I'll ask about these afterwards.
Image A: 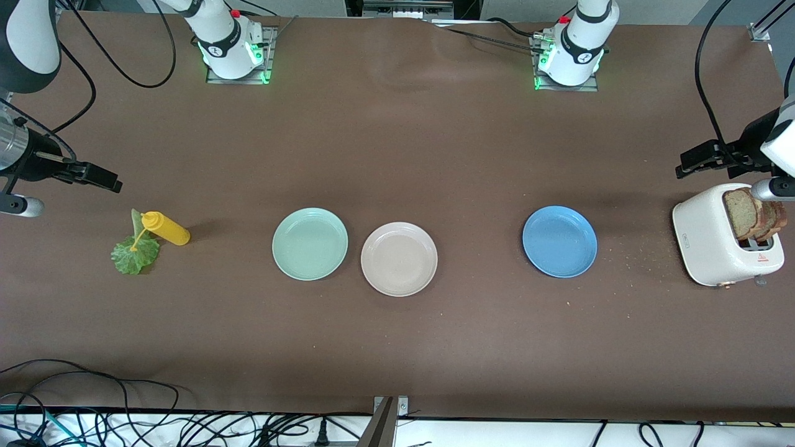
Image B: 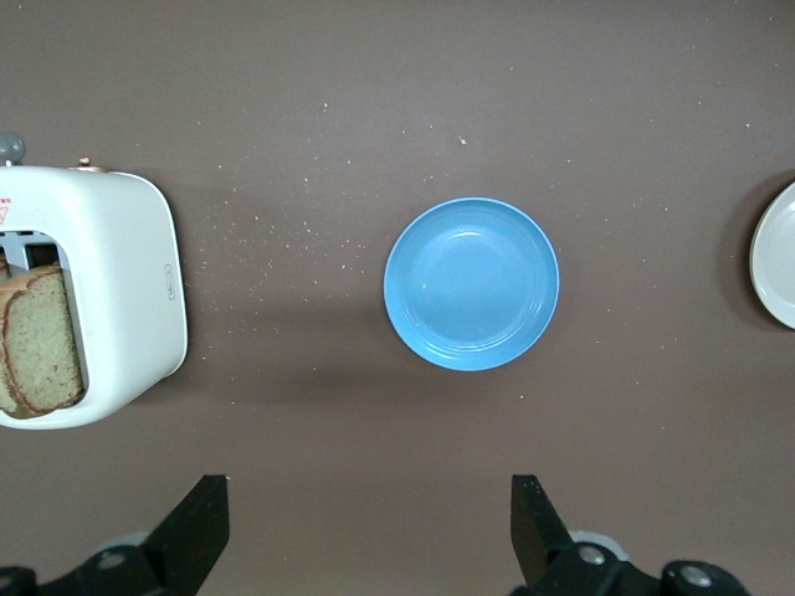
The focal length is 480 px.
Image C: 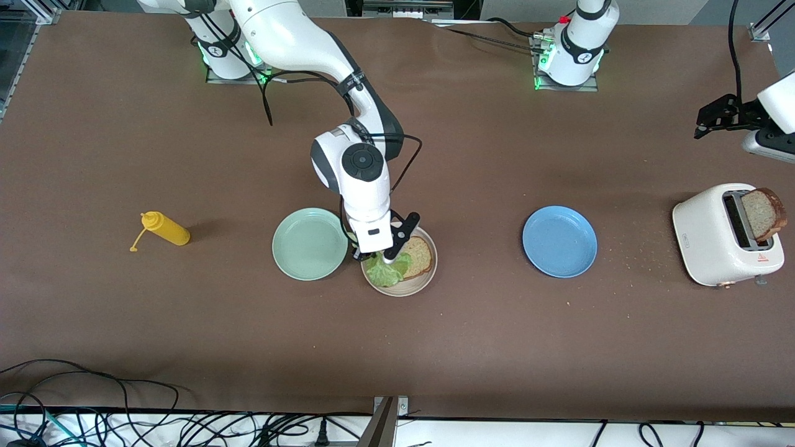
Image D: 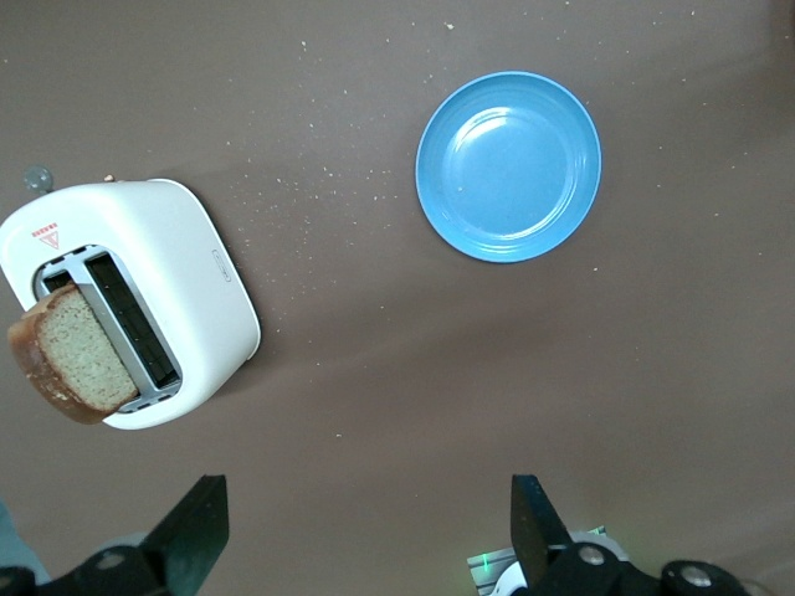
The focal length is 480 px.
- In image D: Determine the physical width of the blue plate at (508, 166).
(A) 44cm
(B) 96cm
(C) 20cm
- (C)
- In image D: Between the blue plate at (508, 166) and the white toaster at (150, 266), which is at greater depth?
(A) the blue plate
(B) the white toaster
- (A)
